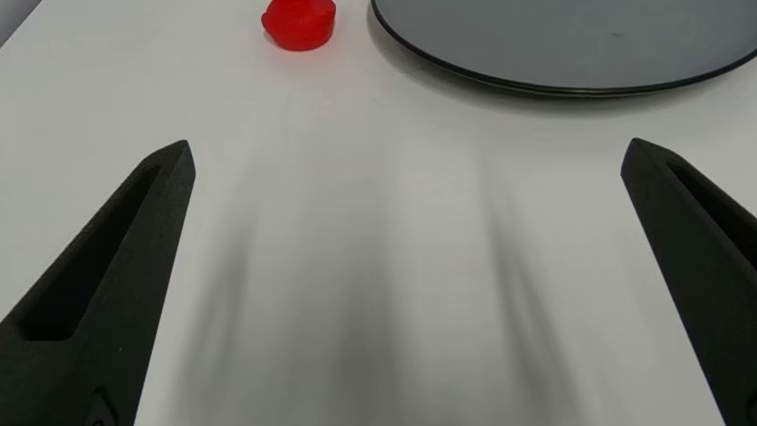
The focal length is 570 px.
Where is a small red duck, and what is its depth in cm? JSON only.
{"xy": [299, 13], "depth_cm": 33.4}
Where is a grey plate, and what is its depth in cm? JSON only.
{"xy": [590, 2], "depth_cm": 34.2}
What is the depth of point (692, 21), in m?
0.314
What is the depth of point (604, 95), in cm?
26.2
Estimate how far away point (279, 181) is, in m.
0.264
